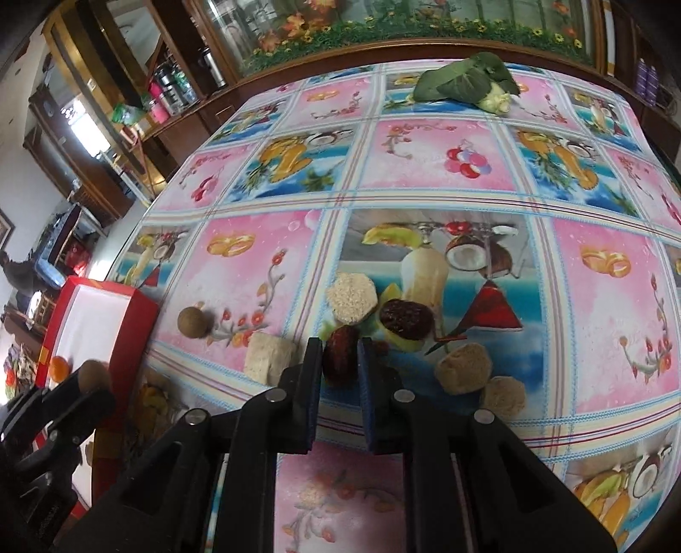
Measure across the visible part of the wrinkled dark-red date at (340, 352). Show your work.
Real size ≈ 2.8 cm
Opposite edges: (338, 385), (342, 326)
Size in pixels = √((342 − 338)² + (385 − 326)²) = 59 px
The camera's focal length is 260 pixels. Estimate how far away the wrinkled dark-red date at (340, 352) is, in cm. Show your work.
Distance from the camera = focal length × real size ÷ size in pixels = 260 × 2.8 ÷ 59 = 12.3 cm
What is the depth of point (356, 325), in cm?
13.7
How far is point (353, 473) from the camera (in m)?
0.097
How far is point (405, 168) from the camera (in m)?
0.194
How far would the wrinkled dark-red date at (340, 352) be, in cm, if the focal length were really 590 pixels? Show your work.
Distance from the camera = focal length × real size ÷ size in pixels = 590 × 2.8 ÷ 59 = 28.0 cm
